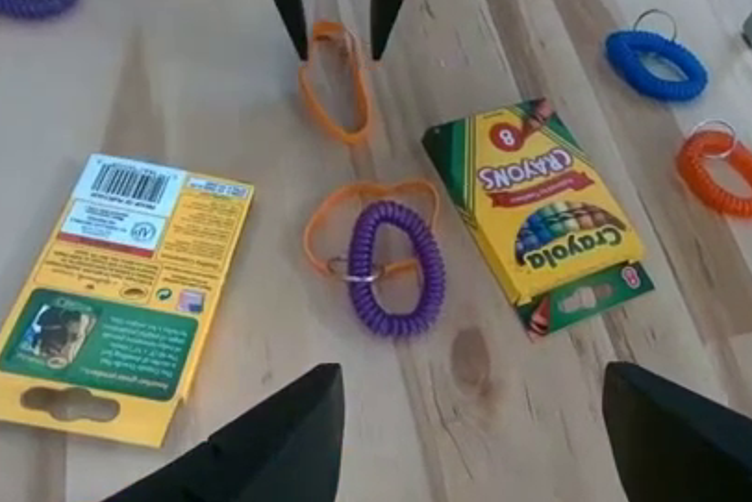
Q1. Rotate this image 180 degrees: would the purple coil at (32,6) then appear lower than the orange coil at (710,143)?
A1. yes

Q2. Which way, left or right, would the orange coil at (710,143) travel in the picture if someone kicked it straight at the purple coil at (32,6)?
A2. left

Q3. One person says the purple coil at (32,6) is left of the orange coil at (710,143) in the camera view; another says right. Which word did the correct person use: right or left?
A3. left

